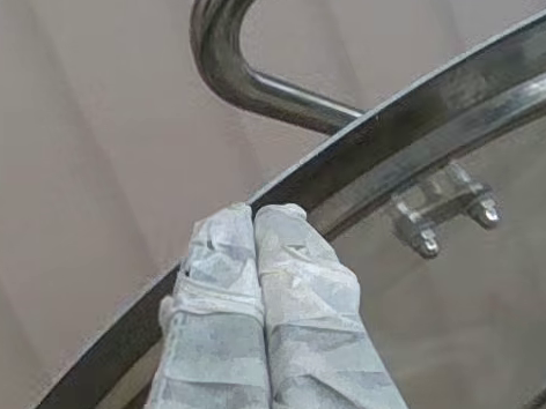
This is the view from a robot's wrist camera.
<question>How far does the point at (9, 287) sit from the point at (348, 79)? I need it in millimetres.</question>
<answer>203 millimeters.</answer>
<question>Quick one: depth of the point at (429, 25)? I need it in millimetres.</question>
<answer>421 millimeters.</answer>
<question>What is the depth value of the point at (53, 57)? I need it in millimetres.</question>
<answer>339 millimeters.</answer>
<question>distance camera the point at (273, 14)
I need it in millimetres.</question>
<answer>384 millimeters.</answer>
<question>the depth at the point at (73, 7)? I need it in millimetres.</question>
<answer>341 millimeters.</answer>
